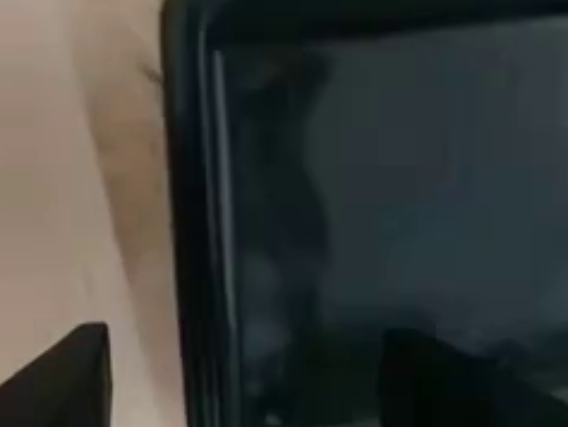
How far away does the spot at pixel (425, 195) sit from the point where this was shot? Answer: 15.5 cm or so.
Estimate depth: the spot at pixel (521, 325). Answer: The depth is 17.1 cm.
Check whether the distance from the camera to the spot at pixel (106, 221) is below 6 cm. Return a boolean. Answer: false
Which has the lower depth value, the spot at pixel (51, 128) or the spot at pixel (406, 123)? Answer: The spot at pixel (51, 128) is the nearer one.
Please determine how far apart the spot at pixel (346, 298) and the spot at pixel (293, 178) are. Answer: I'd say 2.8 cm.
